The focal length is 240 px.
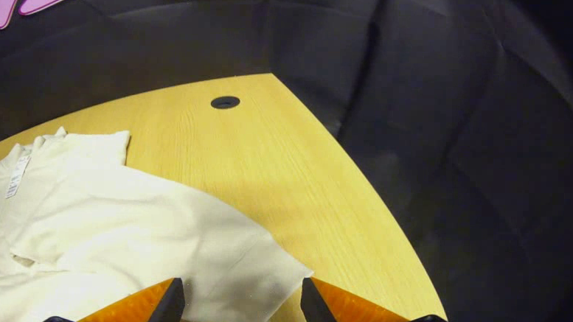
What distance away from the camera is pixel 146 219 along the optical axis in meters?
0.196

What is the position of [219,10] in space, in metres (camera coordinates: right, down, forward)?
(-0.110, -0.353, 0.373)

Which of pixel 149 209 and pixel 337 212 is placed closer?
pixel 149 209

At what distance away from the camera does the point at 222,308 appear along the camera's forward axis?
0.149 meters

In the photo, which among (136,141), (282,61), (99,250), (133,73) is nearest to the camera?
(99,250)

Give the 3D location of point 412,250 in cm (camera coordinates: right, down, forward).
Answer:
(14.0, 10.0, 20.8)

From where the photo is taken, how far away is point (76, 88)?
0.349 meters

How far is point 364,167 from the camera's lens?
605 mm

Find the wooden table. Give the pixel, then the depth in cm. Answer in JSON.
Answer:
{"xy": [278, 161], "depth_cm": 30.1}

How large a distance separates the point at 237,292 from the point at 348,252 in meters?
0.110

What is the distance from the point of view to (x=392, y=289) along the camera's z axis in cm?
17.4

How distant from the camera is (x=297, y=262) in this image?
0.188 metres

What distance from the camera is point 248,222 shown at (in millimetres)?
213

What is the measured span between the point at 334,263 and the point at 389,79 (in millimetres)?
447

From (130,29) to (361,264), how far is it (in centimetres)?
55.8

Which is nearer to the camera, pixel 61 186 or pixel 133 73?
pixel 61 186

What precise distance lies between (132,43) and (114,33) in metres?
0.049

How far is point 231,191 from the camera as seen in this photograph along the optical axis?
0.254 meters
